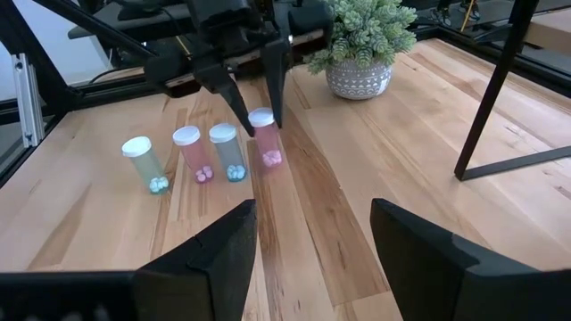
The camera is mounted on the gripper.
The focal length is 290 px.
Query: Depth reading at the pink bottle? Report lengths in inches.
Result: 12.2 in
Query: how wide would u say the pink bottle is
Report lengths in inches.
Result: 1.0 in
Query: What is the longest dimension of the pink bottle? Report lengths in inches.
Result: 2.6 in
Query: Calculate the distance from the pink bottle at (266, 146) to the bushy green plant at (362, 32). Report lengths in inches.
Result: 7.0 in
